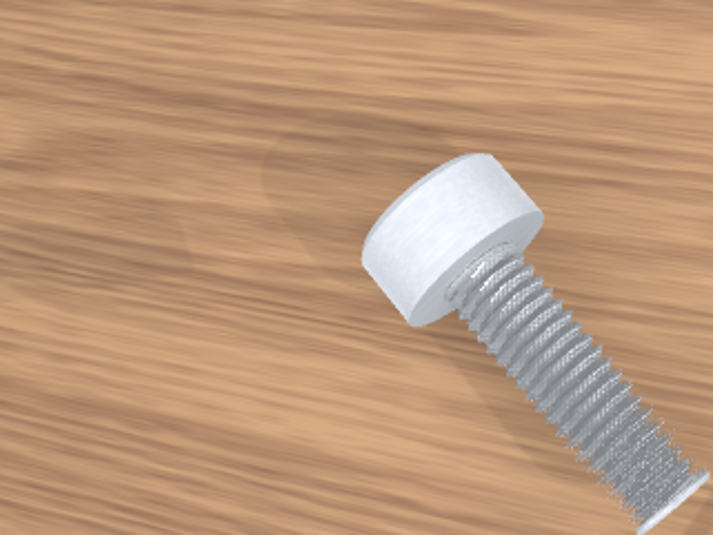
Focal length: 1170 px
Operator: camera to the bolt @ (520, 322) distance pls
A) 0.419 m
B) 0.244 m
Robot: B) 0.244 m
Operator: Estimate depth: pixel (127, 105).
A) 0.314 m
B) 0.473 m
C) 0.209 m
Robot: A) 0.314 m
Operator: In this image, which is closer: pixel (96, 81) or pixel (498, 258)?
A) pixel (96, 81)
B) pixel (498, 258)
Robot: B) pixel (498, 258)
